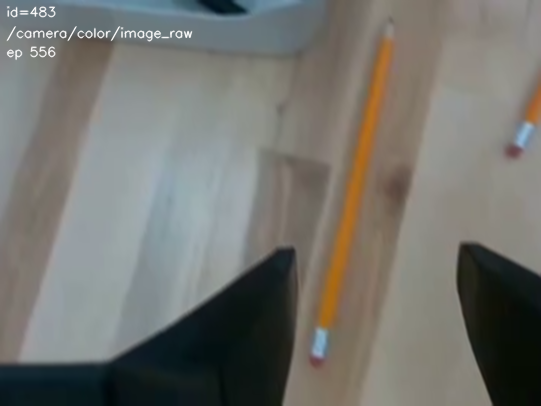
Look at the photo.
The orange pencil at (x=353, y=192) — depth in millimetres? 261 mm
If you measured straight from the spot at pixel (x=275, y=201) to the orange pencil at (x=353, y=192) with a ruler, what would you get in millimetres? 42 mm
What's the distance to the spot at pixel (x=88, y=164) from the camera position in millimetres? 271 mm
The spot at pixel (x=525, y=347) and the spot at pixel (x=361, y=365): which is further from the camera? the spot at pixel (x=361, y=365)
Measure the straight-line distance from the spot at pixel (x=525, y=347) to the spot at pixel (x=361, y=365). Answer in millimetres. 193 mm
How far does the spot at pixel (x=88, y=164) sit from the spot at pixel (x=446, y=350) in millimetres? 212 mm
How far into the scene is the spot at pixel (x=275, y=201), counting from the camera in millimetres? 264 mm
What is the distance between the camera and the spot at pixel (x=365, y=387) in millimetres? 256 mm
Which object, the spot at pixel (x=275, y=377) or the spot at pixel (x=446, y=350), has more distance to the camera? the spot at pixel (x=446, y=350)
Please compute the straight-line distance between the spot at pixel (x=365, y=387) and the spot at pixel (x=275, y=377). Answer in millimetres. 188 mm
